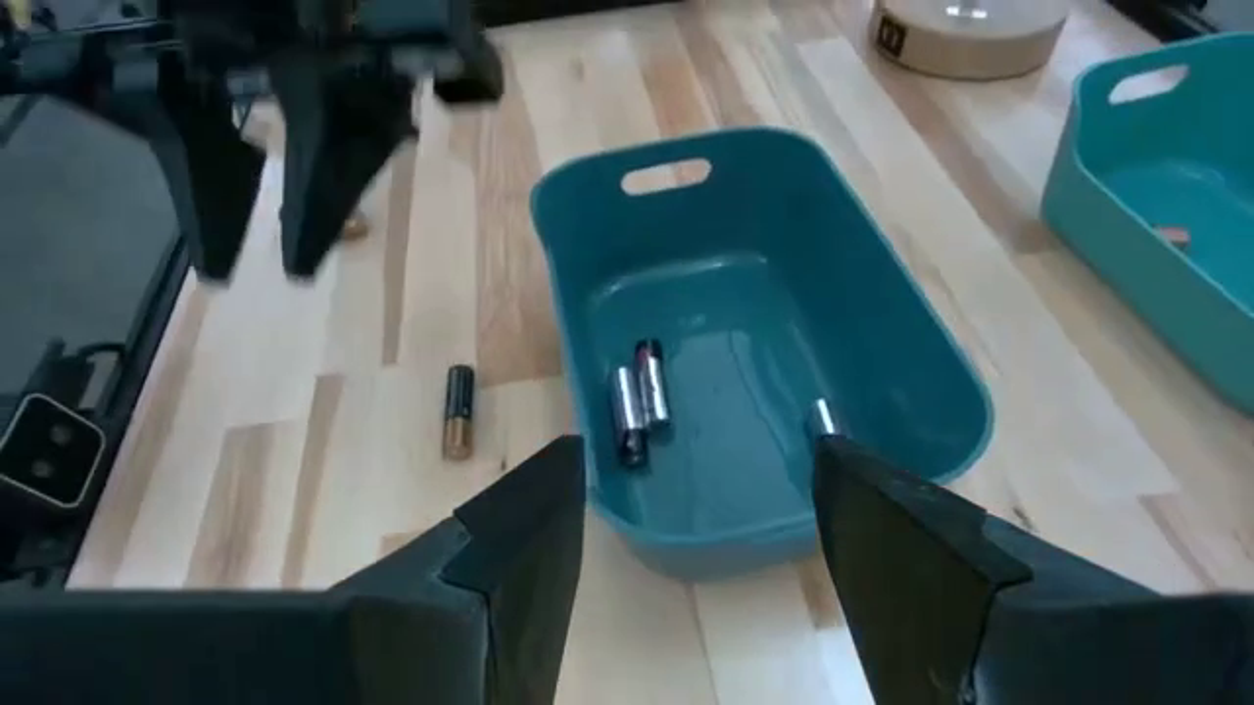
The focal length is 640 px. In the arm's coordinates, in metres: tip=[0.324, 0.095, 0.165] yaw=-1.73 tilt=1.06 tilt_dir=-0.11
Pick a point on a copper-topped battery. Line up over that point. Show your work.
Copper-topped battery: pixel (459, 392)
Spot straight below the gripper: (705, 694)
Offset right in the picture ≈ -0.114 m
Offset up in the picture ≈ 0.135 m
Picture right, in the arm's axes = (cos(yaw), sin(yaw)) = (cos(-1.73), sin(-1.73)) = (-0.159, -0.987)
Picture up, in the arm's axes = (-sin(yaw), cos(yaw)) = (0.987, -0.159)
Move = offset right * picture right + offset up * picture up = -0.114 * (-0.159, -0.987) + 0.135 * (0.987, -0.159) = (0.151, 0.091) m
Goal = tip + move = (0.324, 0.095) + (0.151, 0.091) = (0.475, 0.186) m
Distance to move = sqrt(0.151^2 + 0.091^2) = 0.176 m
Lined up before moving (within 0.02 m)? 0.176 >= 0.02, so no
